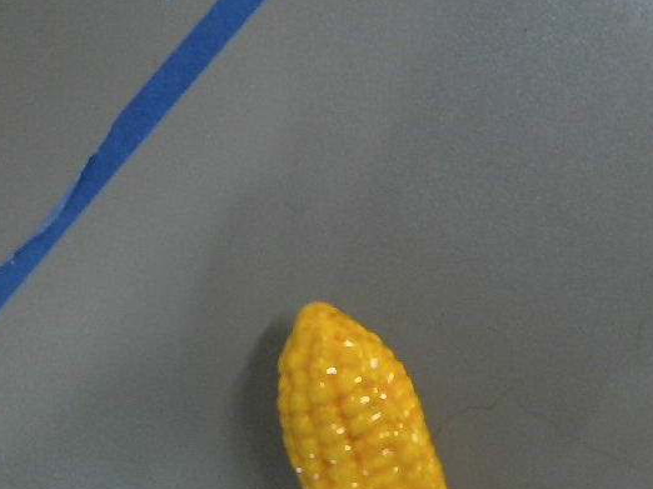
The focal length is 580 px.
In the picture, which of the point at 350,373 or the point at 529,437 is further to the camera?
the point at 529,437

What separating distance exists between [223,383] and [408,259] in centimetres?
6.7

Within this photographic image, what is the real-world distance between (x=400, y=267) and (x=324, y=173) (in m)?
0.04

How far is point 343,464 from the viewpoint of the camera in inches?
5.53

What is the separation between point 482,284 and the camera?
6.85 inches

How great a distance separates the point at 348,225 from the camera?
172 millimetres

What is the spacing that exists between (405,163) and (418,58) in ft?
0.10

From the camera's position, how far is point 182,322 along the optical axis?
17.5 centimetres

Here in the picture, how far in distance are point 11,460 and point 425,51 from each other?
0.17m

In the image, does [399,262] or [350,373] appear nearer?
[350,373]

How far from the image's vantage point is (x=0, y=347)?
0.573 ft

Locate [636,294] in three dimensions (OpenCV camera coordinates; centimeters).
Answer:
(9.5, 1.5, 17.5)

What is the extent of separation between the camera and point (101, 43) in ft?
0.55

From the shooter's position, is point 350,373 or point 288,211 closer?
point 350,373

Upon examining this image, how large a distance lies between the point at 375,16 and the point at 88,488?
16.5cm

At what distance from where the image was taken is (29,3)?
0.543 ft

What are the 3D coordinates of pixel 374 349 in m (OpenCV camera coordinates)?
(0.012, 0.027, 0.146)

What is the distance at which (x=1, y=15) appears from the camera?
16.6cm

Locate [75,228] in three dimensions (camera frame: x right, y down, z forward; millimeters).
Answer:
(-73, -5, 172)

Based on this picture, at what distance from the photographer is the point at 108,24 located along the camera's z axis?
0.17 meters

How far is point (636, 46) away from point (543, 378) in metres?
0.10
